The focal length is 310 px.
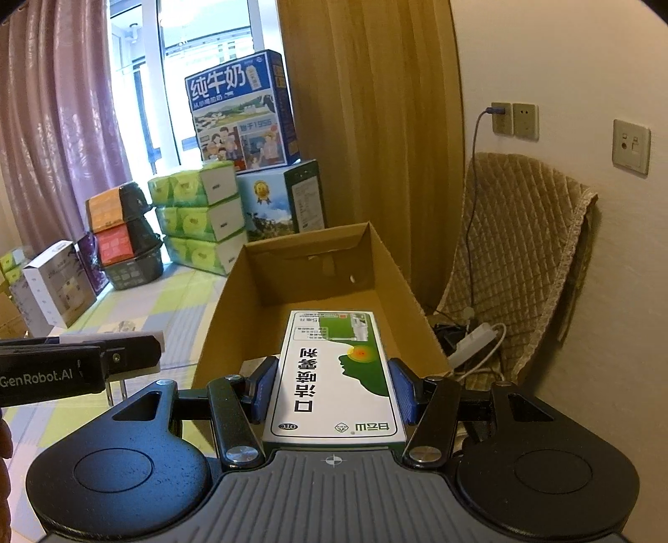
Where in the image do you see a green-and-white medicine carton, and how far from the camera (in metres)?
(336, 376), 0.120 metres

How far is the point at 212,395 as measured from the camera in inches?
3.30

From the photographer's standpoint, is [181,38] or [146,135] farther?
[181,38]

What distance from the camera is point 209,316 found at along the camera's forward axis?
0.57 meters

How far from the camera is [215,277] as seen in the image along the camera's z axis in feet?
2.28

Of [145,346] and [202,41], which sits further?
[202,41]

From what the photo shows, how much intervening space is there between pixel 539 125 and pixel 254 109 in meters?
0.64

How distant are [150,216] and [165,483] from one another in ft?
2.87

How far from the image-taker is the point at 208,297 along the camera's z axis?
0.62 metres

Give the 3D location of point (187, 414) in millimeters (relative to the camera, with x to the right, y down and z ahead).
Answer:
(-44, 39, 84)

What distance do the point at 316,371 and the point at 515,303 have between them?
699 millimetres

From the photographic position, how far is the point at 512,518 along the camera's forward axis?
0.04 metres

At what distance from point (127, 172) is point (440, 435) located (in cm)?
176.1

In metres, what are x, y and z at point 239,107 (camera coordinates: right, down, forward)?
(-0.205, -0.402, 0.592)

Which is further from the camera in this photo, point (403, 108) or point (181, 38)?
point (181, 38)

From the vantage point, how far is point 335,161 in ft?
2.57

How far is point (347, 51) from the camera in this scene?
2.090 ft

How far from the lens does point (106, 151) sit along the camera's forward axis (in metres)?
1.22
